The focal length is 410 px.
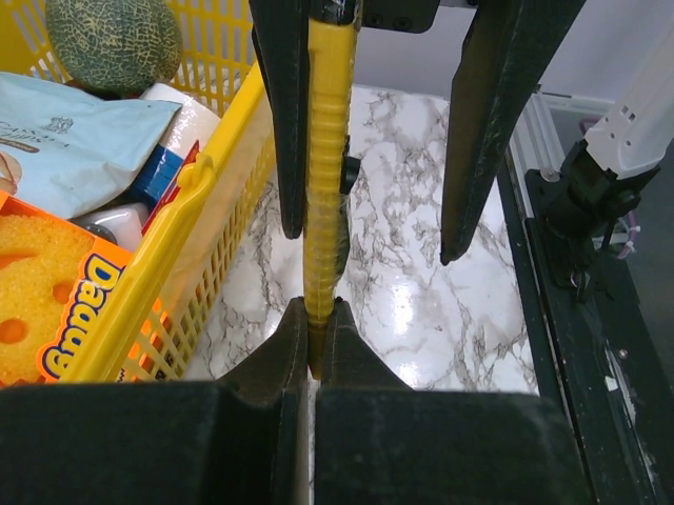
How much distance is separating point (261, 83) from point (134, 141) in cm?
14.9

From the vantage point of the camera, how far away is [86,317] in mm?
258

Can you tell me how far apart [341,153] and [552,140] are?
69.1 centimetres

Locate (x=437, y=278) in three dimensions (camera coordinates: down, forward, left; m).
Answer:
(0.026, 0.508, -0.120)

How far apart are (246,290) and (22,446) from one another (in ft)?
1.450

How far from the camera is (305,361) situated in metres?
0.090

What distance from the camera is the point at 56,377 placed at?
0.244m

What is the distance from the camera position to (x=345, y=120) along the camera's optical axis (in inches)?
3.78

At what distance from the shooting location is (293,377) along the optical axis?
0.266 feet

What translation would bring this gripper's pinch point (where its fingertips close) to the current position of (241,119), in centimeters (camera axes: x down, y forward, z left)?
(-11.1, 12.5, 5.9)

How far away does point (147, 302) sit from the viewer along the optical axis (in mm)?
203

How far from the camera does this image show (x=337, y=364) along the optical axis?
0.286ft

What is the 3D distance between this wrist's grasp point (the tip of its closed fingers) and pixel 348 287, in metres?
0.336

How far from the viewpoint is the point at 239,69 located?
49.2 centimetres

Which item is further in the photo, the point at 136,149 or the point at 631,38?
the point at 631,38

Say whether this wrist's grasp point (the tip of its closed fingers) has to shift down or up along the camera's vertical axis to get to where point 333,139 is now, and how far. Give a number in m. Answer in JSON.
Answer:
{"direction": "up", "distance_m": 0.046}

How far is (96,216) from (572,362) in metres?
0.508

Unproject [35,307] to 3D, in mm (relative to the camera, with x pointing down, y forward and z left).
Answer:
(30, 244, 182)

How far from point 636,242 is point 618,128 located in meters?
0.246

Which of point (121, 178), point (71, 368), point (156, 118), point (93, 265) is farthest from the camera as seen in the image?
point (156, 118)

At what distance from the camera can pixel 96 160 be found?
337 mm

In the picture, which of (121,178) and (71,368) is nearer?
(71,368)

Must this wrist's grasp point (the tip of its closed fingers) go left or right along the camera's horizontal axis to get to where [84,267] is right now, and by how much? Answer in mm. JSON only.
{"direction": "left", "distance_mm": 156}

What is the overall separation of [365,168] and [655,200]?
0.453 meters

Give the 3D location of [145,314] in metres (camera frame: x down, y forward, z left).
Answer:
(0.028, 0.205, 0.097)

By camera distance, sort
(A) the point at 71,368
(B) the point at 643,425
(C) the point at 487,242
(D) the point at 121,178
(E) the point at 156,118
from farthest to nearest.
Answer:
(C) the point at 487,242 → (B) the point at 643,425 → (E) the point at 156,118 → (D) the point at 121,178 → (A) the point at 71,368

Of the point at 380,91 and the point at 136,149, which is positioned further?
the point at 380,91
